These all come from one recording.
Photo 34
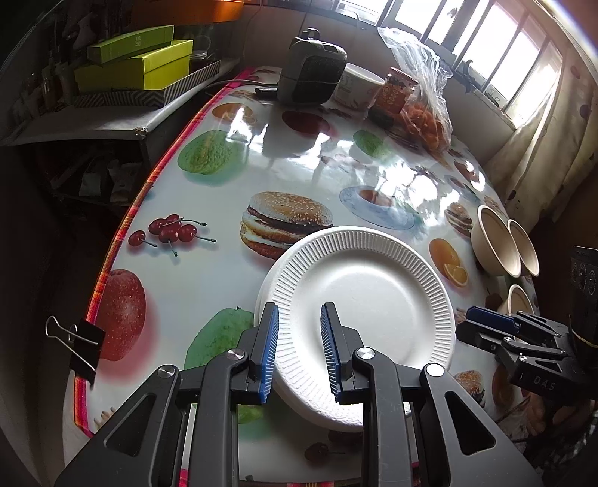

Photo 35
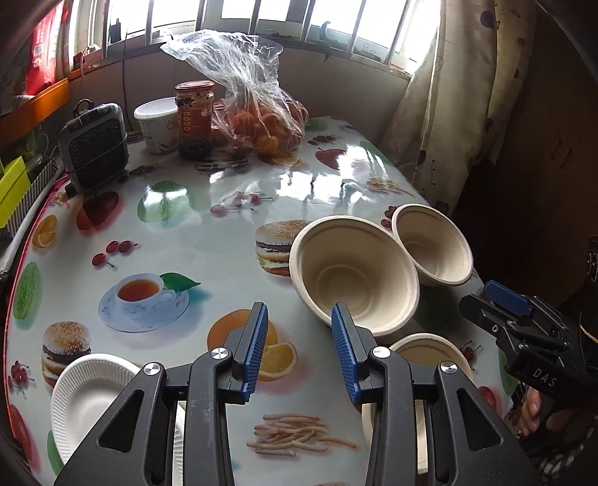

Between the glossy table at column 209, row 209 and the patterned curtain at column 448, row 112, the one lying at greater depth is the patterned curtain.
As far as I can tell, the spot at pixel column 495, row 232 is 0.68 meters from the camera.
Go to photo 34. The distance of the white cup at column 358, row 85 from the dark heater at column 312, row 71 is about 0.14 meters.
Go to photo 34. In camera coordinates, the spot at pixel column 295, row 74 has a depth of 0.29 meters.
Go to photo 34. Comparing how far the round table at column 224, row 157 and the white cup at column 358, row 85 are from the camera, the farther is the white cup.
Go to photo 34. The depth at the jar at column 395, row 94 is 0.35 meters.
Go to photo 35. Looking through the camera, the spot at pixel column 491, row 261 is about 0.71 meters away.
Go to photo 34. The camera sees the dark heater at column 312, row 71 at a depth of 0.29 meters.
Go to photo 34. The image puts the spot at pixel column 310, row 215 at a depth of 0.24 meters.
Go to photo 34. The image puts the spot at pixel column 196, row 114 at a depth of 0.29 meters.
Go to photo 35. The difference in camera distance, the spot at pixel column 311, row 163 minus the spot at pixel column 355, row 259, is 0.15 meters.
